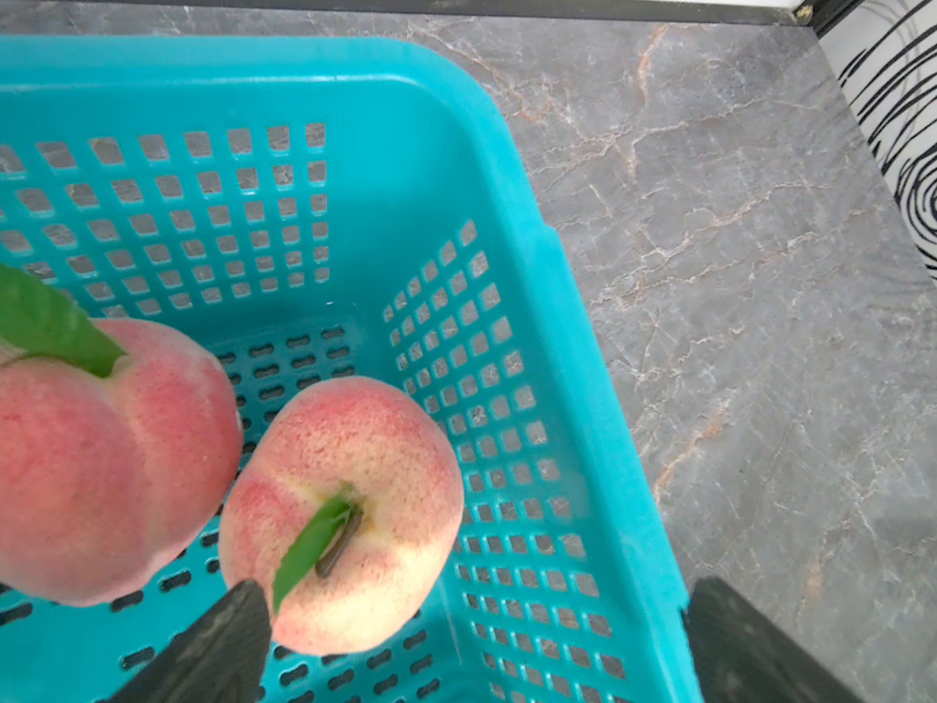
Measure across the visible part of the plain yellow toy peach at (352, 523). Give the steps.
True span ≈ 6.5 cm
Opposite edges: (247, 464), (439, 573)
Span in pixels = √((439 - 247)² + (573 - 464)²) = 221 px
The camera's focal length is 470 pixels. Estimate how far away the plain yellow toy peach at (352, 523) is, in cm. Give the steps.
Distance from the camera = focal length × true span / span in pixels = 470 × 6.5 / 221 = 13.8 cm
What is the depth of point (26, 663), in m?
0.152
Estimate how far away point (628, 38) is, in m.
0.342
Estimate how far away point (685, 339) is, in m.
0.287
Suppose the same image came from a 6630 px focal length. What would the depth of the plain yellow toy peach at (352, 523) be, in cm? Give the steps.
Distance from the camera = focal length × true span / span in pixels = 6630 × 6.5 / 221 = 195.0 cm
